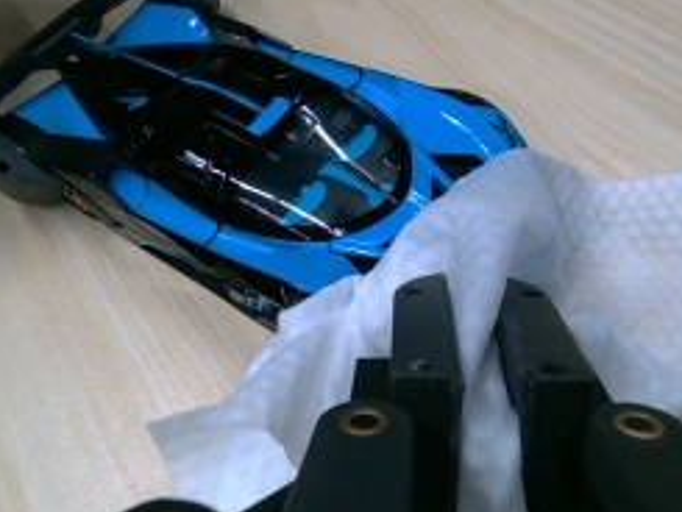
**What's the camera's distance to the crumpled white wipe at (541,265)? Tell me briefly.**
Along the camera's viewing axis, the crumpled white wipe at (541,265) is 0.107 m out.

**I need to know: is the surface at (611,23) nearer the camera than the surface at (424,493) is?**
no

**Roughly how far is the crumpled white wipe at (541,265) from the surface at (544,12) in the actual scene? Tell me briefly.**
Between the crumpled white wipe at (541,265) and the surface at (544,12), the distance is 0.114 m.

